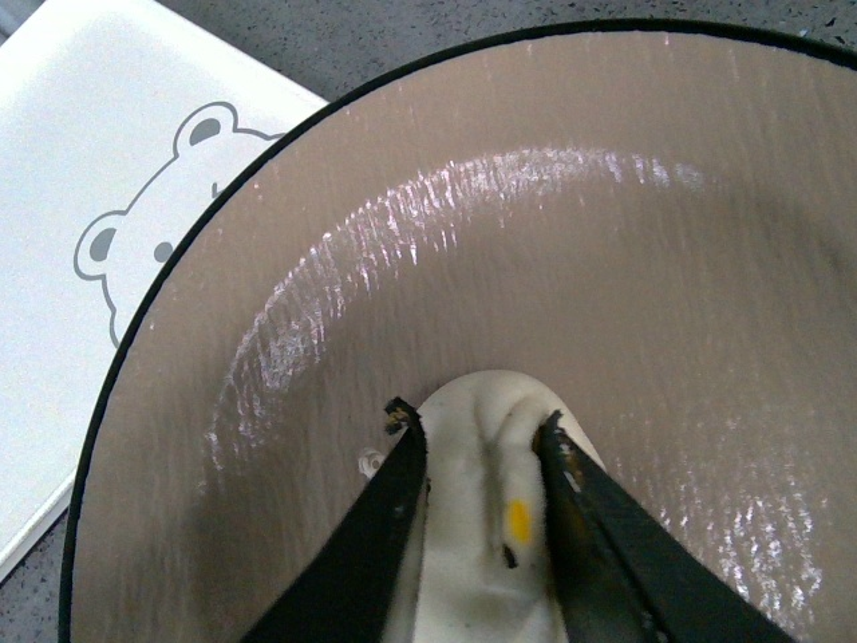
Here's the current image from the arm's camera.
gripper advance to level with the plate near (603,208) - 5.8 cm
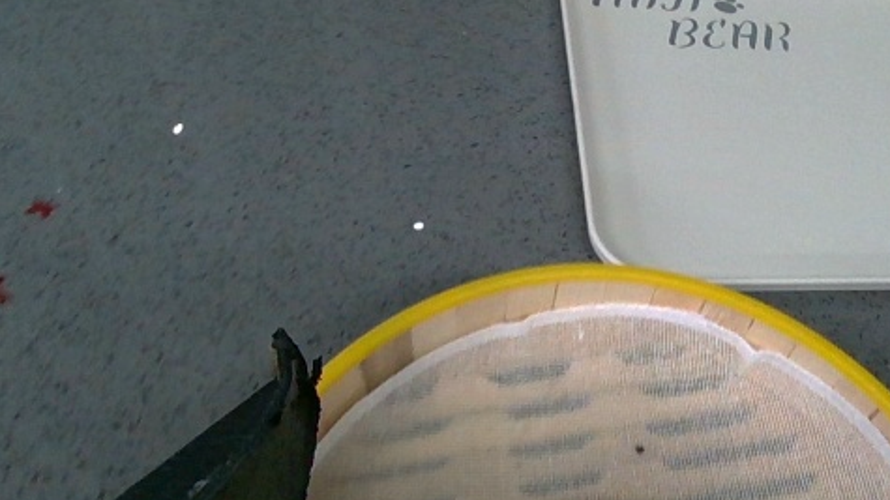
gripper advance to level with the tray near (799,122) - 31.6 cm
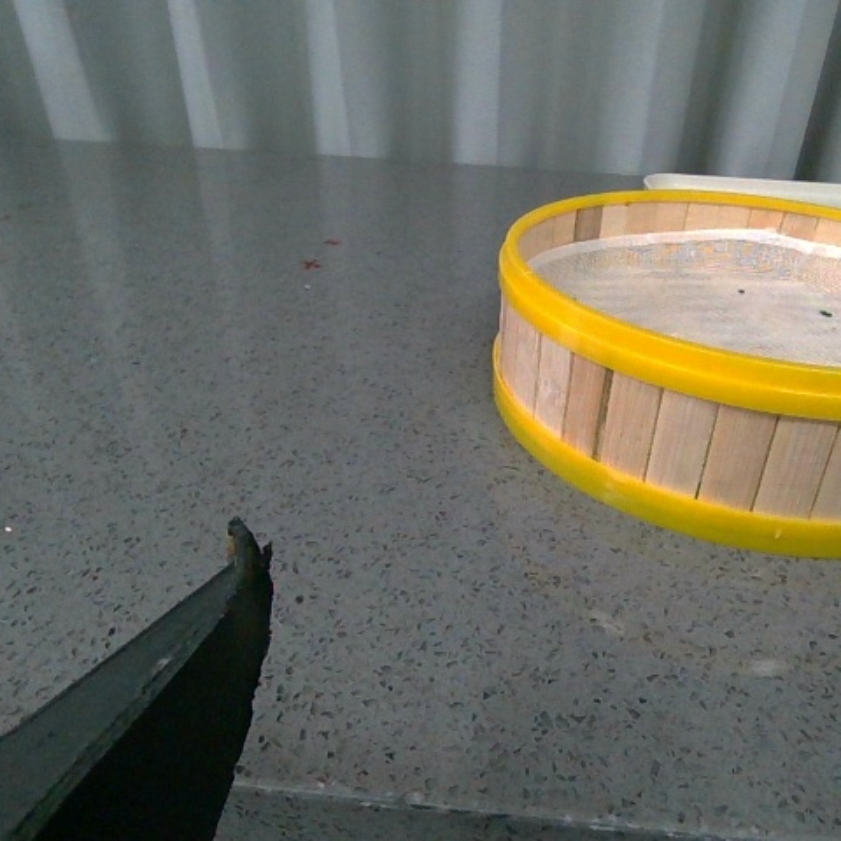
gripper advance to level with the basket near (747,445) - 10.3 cm
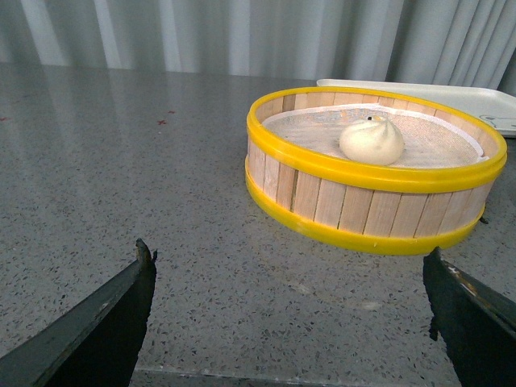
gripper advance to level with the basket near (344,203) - 10.6 cm
